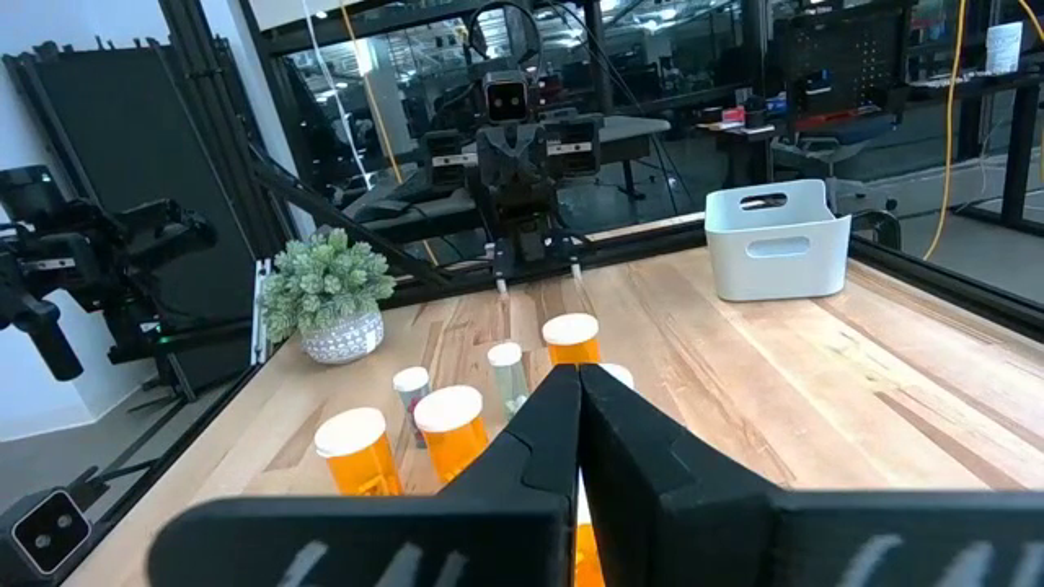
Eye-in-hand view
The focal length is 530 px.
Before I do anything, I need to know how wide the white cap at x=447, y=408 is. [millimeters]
45 millimeters.
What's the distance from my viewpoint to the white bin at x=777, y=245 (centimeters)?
52.7 centimeters.
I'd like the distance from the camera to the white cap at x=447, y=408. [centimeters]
35.2 centimeters.
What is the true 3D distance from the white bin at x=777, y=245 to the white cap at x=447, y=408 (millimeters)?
368 millimeters.
